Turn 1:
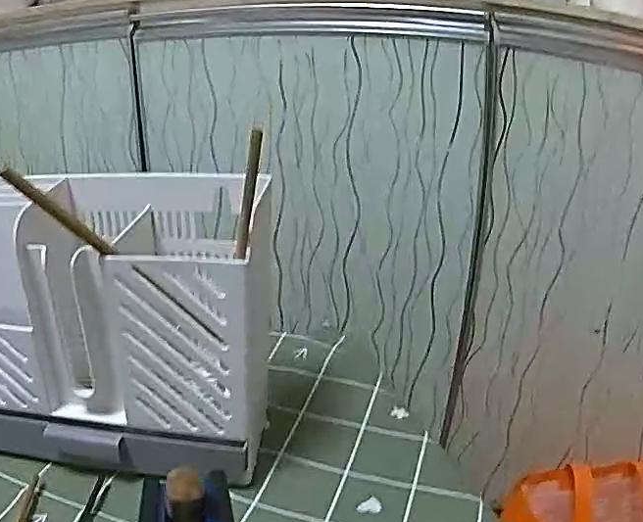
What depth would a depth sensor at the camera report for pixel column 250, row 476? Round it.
37 cm
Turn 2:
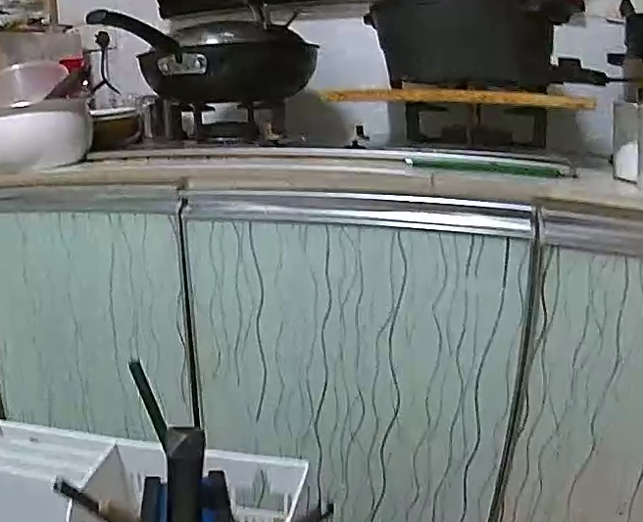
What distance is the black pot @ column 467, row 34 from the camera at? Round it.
81 cm
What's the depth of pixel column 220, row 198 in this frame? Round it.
75 cm
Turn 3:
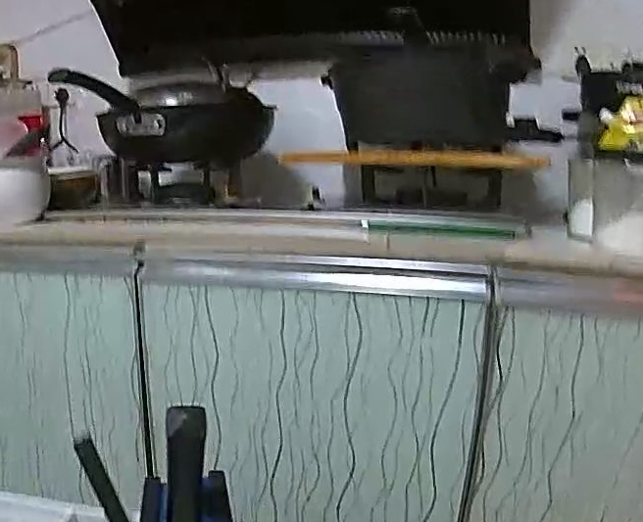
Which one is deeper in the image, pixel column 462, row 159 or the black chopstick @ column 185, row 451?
pixel column 462, row 159
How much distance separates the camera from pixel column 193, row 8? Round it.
116 cm
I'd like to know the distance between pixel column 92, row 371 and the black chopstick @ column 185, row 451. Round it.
77 cm
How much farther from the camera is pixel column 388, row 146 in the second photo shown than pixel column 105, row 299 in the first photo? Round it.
54 cm
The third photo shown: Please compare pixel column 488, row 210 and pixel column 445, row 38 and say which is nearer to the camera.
pixel column 488, row 210
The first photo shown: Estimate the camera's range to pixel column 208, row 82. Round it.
73 cm
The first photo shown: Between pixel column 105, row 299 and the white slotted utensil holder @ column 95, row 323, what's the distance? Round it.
2 cm
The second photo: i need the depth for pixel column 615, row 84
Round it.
102 cm
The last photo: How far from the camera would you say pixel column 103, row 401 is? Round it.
81 cm
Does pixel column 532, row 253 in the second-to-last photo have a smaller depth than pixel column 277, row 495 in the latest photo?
yes
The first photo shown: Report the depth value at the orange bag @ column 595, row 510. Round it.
61 cm
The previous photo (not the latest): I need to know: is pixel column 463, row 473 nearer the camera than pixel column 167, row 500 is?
no
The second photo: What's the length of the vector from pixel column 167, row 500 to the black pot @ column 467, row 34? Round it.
84 cm
